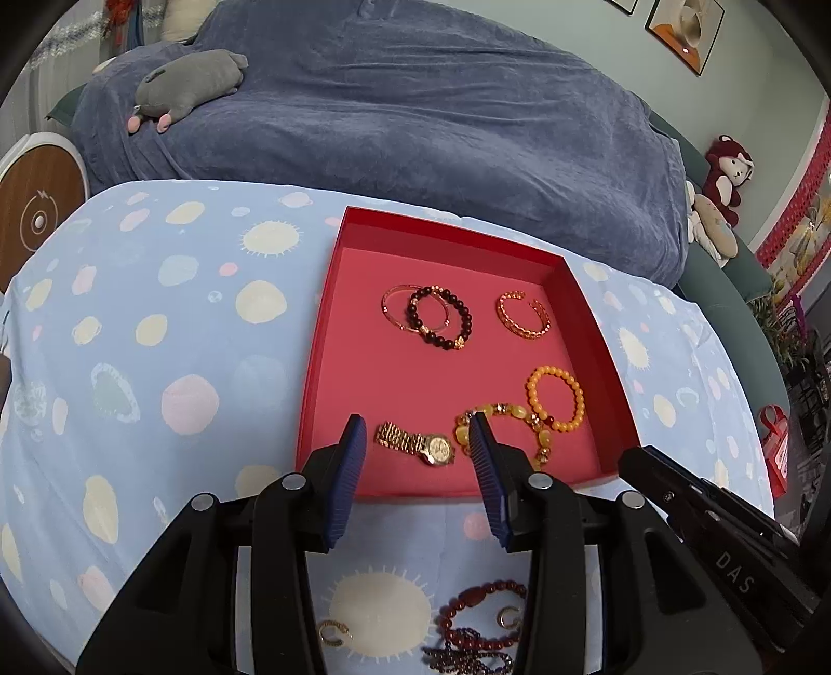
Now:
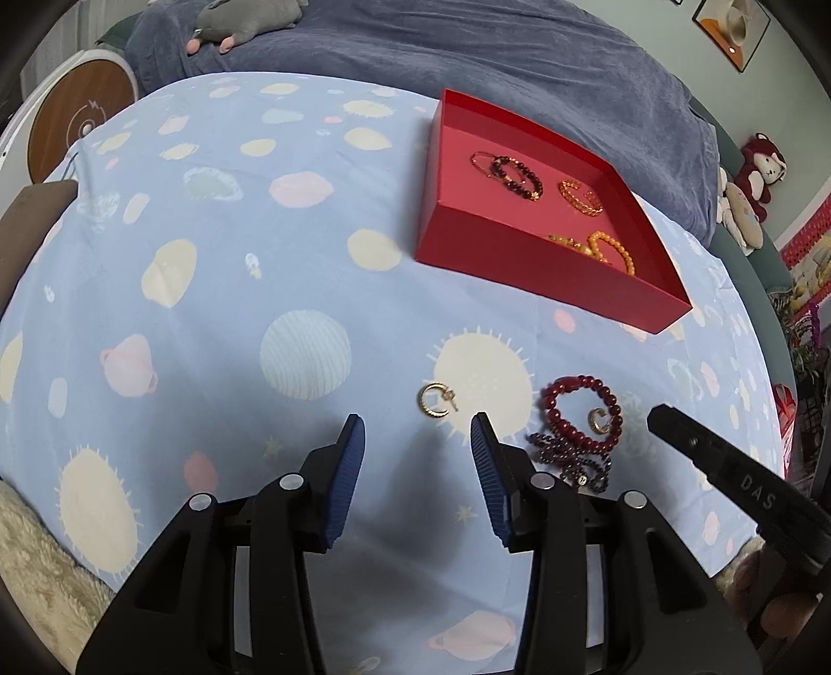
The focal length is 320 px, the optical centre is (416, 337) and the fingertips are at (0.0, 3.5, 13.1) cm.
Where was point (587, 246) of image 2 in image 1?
[522, 402]
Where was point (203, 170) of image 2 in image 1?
[106, 368]
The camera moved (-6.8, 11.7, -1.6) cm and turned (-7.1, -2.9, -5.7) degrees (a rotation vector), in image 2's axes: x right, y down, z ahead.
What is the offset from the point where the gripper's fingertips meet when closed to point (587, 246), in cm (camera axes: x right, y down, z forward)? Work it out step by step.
Same point in image 1: (522, 402)
Lens distortion: too large to triangulate
Estimated depth: about 27.5 cm
Right of the camera: about 16.9 cm
Down from the camera: about -9.0 cm
Offset = (right, down, depth) - fingertips = (16.9, -9.0, 27.5) - (0.0, 3.5, 13.1) = (16.9, -12.5, 14.4) cm
Would closing now pinch that exact spot? no
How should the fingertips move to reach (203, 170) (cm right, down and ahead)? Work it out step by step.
Same point in image 1: (106, 368)
Lens distortion: too large to triangulate
Estimated depth: about 19.4 cm
Right of the camera: about -17.6 cm
Down from the camera: about -13.8 cm
Offset = (right, down, depth) - fingertips = (-17.6, -13.8, 19.4) - (0.0, 3.5, 13.1) = (-17.6, -17.3, 6.3) cm
Would closing now pinch that exact spot? no
